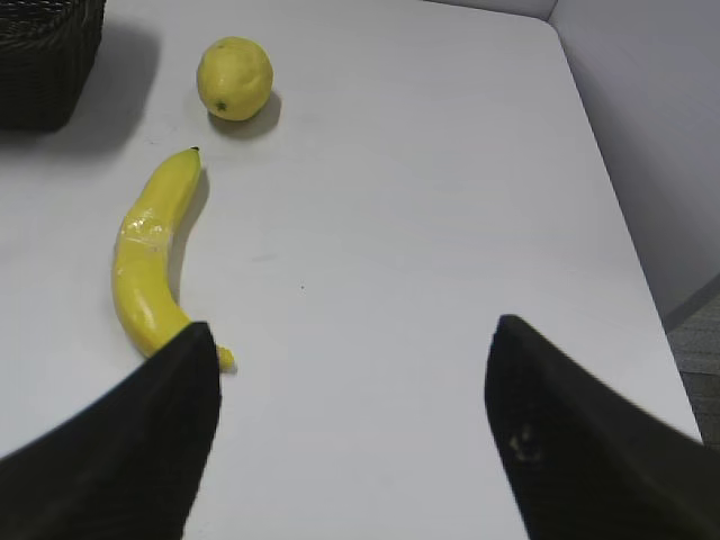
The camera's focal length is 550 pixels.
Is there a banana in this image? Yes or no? Yes.
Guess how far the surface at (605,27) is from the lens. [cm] 60.9 cm.
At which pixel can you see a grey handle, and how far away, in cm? Not in frame.
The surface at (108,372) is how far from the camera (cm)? 34.9 cm.
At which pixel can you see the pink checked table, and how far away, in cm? Pink checked table not found.
